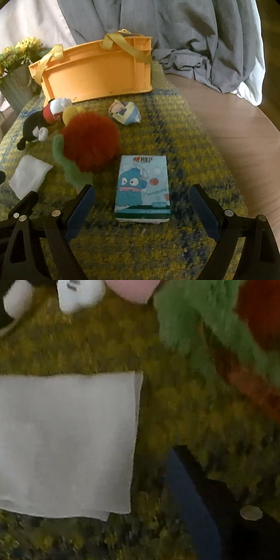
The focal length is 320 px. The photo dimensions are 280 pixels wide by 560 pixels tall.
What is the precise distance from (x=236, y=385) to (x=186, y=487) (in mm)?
79

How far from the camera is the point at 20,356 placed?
176 millimetres

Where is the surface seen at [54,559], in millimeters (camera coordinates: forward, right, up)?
(119, -32, -59)

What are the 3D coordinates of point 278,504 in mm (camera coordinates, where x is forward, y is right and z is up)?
(129, 62, -39)

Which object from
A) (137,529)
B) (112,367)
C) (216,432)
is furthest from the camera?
(112,367)

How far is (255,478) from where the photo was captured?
136 mm

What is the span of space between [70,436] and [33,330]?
0.087 meters

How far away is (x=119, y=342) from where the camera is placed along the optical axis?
0.180 meters

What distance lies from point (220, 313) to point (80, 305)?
0.222ft

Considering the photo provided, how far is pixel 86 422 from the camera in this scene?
14.5 centimetres

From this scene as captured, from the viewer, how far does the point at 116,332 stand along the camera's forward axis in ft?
0.604

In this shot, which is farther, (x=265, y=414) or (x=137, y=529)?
(x=265, y=414)

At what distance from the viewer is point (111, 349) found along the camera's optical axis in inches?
6.99

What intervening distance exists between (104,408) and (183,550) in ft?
0.241

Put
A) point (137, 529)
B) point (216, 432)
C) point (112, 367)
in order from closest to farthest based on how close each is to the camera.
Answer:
1. point (137, 529)
2. point (216, 432)
3. point (112, 367)

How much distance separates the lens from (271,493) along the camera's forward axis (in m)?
0.132

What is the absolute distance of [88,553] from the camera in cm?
12.1

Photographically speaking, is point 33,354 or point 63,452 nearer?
point 63,452

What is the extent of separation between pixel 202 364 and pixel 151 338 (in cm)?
3.8

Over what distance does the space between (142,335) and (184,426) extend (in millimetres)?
64

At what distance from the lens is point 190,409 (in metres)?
0.156

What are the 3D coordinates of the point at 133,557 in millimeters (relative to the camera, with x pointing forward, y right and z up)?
(121, -1, -55)

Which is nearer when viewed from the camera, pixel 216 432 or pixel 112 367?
pixel 216 432
